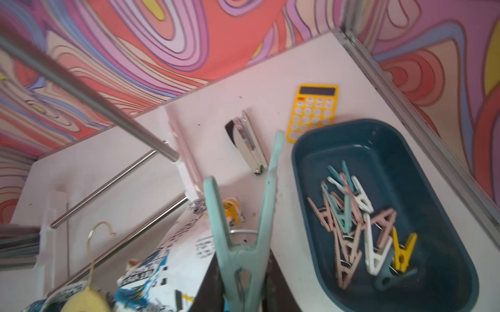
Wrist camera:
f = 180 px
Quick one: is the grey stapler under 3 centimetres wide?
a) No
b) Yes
a
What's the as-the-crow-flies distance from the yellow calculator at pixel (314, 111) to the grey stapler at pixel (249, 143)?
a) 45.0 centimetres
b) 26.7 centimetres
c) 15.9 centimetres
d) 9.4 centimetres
c
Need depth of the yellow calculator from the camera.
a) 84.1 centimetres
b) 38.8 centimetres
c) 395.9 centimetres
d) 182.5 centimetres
b
